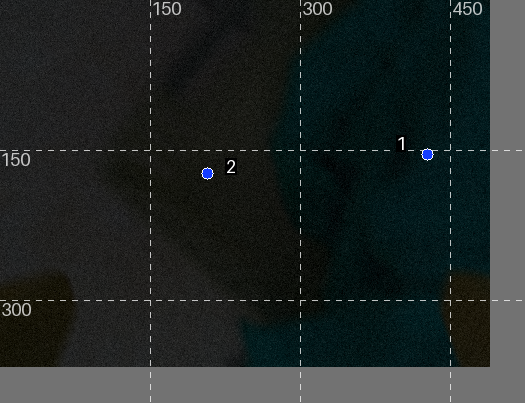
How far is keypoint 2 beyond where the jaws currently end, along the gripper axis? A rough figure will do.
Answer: 18 centimetres
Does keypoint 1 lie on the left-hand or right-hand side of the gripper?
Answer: right
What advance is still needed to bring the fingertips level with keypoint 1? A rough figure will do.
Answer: 8 centimetres
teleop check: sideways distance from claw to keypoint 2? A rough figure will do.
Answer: 4 centimetres left
